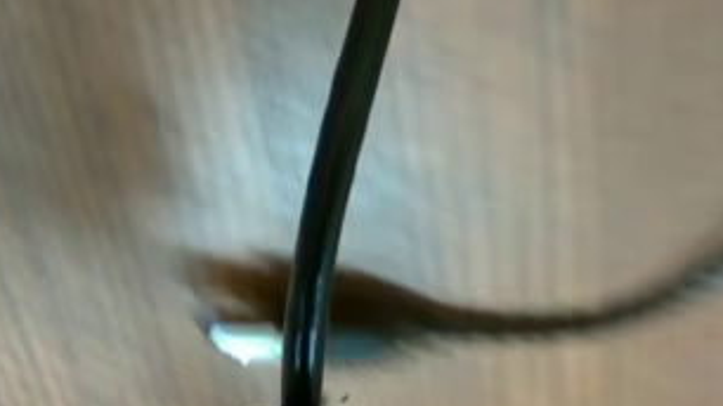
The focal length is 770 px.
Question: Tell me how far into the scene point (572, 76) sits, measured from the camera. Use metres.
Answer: Roughly 0.152 metres.

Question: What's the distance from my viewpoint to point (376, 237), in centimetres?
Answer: Close to 15.1 centimetres.

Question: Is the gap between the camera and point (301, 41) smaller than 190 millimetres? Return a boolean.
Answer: True

